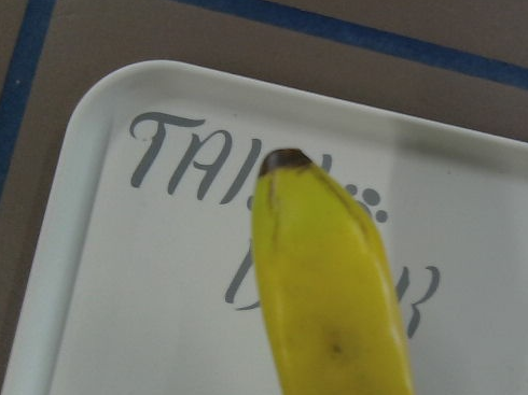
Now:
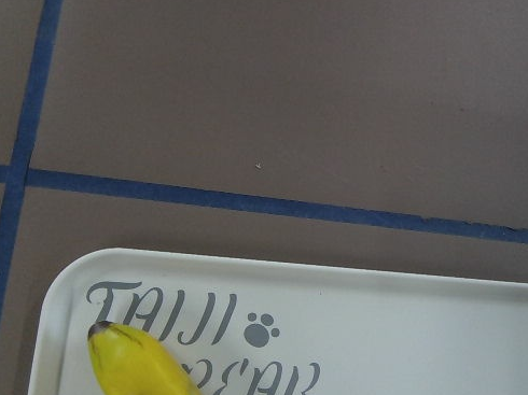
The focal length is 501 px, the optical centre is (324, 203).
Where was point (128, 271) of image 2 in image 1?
[188, 103]
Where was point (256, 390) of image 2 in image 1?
hidden
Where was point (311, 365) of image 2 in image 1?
[429, 269]
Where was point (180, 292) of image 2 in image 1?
[255, 141]
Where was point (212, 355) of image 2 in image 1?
hidden
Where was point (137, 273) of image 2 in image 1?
[199, 108]
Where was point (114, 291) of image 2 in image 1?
[167, 126]
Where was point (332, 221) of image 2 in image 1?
[473, 75]
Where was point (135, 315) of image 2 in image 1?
[192, 164]
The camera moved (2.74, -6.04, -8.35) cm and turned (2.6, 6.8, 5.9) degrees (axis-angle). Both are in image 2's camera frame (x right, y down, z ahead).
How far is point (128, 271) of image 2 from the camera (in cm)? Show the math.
In image 1: (188, 103)
Lens distortion: small
Corrected for the turn = (188, 103) rotated by (-2.6, -6.8, -5.9) degrees = (114, 141)
Disparity in y = 141 - 271 = -130 px
Pixels from centre = 141 - 203 = -62 px
Depth = (focal length * move down - pixels from centre * move ahead) / disparity = (501 * (-6.04) - (-62) * (-8.35)) / (-130) = (-3026.04 - 517.7) / (-130) = -3543.74 / (-130) = 27.3 cm
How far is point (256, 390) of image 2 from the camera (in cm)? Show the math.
In image 1: hidden, so can't triangulate
Depth ~ 27.6 cm
